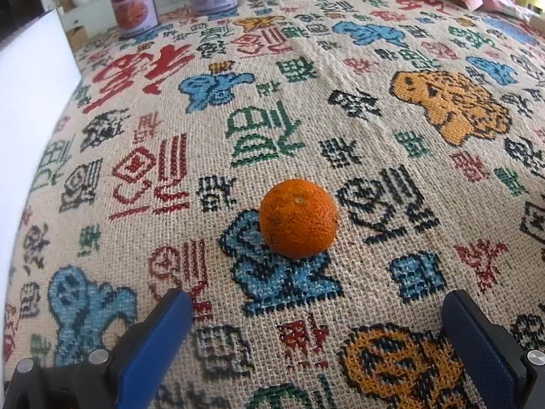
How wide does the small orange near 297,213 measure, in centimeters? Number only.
3.0
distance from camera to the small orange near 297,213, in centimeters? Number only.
11.0
